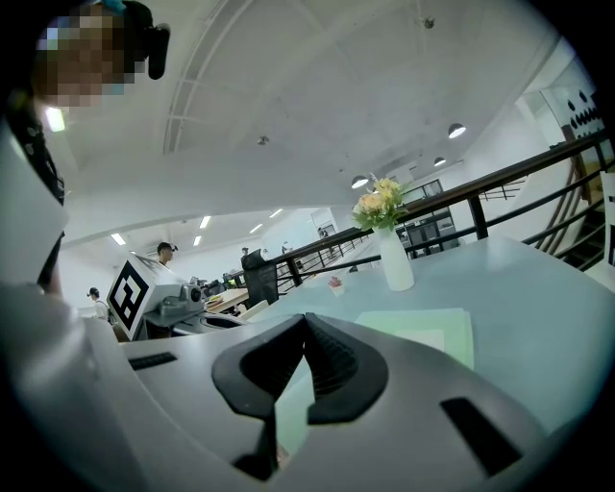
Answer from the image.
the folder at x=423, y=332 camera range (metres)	0.20
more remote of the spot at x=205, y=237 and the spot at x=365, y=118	spot at x=205, y=237
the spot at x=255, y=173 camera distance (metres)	2.93
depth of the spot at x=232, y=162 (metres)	2.55
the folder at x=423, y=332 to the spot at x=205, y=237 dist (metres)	5.74
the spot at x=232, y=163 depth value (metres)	2.56
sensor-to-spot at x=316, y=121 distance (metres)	2.61
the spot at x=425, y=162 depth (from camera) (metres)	4.07
